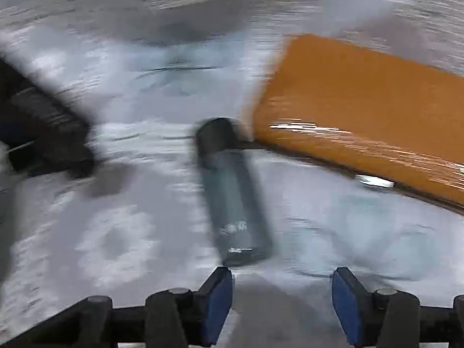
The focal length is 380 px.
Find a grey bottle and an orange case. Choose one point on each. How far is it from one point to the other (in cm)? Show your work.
Grey bottle: at (235, 195), depth ≈ 17.5 cm
Orange case: at (390, 121), depth ≈ 18.1 cm
Gap in the image plane ≈ 8.5 cm
Depth gap = 18.1 - 17.5 = 0.6 cm
Total distance = √(gap in the image plane² + depth gap²) = √(8.5² + 0.6²) = 8.5 cm
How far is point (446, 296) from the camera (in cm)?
15.5
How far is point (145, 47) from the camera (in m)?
0.230
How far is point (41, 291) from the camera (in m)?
0.163
